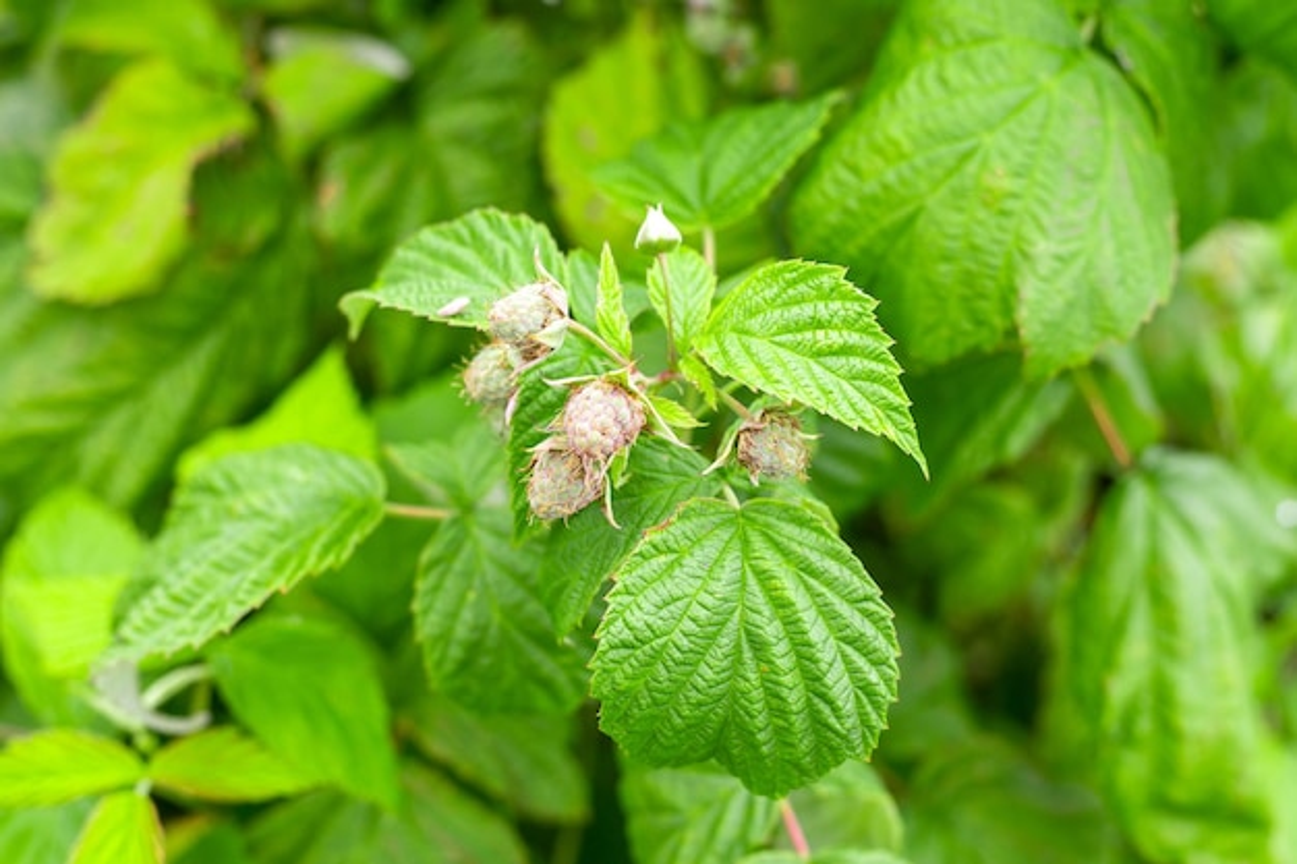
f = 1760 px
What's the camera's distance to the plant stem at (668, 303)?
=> 26.9 centimetres.
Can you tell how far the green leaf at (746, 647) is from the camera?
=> 27.0 centimetres.
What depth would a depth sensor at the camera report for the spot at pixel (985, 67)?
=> 33.5 centimetres.
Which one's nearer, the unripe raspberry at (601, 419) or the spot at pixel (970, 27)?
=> The unripe raspberry at (601, 419).
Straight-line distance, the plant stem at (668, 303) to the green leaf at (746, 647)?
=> 5.4 centimetres.
